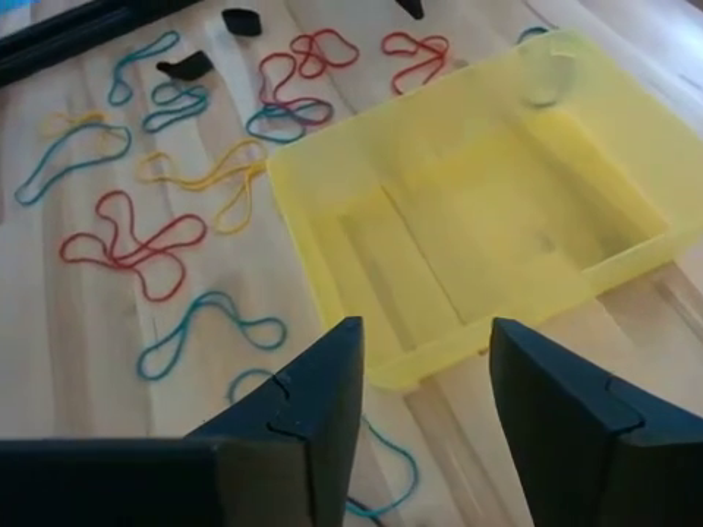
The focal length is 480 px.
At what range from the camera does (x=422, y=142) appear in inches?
15.07

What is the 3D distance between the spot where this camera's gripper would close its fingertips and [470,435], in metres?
0.20

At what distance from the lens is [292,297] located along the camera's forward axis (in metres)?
0.36

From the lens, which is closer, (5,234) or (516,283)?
(516,283)

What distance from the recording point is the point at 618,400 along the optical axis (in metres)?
0.07

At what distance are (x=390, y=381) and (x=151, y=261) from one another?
242mm

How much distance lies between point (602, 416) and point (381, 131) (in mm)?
325

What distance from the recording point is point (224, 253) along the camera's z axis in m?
0.40

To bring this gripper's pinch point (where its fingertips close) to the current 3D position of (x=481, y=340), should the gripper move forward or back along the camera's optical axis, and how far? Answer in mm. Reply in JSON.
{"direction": "forward", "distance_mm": 173}

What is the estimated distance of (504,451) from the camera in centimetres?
27.4

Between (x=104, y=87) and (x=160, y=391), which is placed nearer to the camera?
(x=160, y=391)

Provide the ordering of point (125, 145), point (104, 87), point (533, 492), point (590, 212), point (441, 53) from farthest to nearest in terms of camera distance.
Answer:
point (104, 87) → point (125, 145) → point (441, 53) → point (590, 212) → point (533, 492)

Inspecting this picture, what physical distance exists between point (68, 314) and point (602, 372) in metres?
0.43

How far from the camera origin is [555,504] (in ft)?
0.24

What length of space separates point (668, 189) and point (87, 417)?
44.1cm

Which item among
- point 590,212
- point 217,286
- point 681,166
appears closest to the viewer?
point 681,166

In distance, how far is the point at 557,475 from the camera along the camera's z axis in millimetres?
73

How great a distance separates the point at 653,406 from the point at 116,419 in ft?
1.20

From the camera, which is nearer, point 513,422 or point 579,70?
point 513,422

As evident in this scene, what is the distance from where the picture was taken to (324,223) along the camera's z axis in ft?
1.28

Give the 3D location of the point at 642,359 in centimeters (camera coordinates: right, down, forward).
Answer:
(17.9, 5.9, 27.8)

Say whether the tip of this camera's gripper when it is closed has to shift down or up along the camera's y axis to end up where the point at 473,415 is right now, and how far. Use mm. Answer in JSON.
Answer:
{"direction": "down", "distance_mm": 76}

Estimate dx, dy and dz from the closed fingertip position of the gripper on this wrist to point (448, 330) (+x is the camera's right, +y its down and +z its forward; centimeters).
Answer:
(4.7, 2.7, 21.1)

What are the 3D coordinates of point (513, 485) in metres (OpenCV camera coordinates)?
(0.093, 0.127, 0.265)

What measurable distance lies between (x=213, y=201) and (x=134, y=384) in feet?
0.54

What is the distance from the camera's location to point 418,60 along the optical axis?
18.14 inches

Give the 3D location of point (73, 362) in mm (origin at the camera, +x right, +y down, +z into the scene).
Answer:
(-213, 76, 385)
